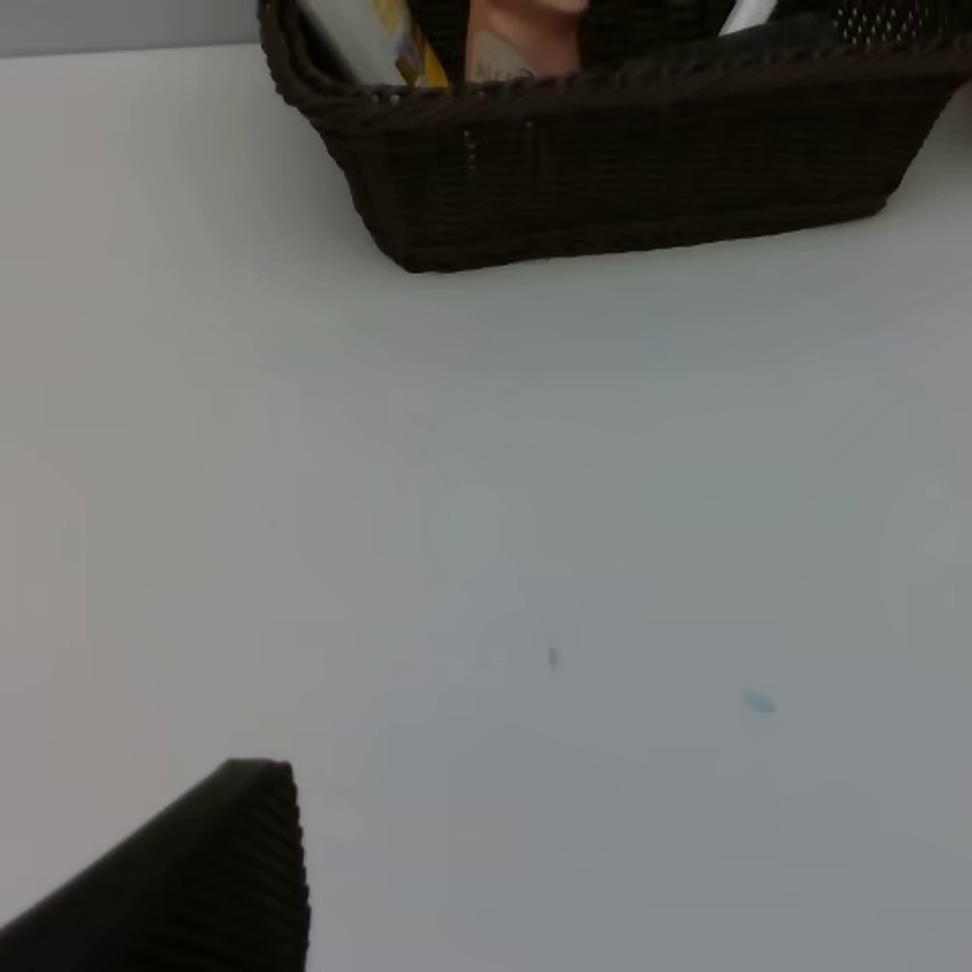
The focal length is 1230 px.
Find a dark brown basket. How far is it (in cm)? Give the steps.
Location: (604, 160)
Endpoints: (320, 135), (926, 135)
Size in pixels = 926 − 320 = 606 px
Actual size ≈ 19.9 cm
Depth = focal length × actual size / size in pixels = 1230 × 19.9 / 606 = 40.4 cm
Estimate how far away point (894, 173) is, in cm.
43.6
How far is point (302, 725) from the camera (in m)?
0.316
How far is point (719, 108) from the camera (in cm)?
38.2
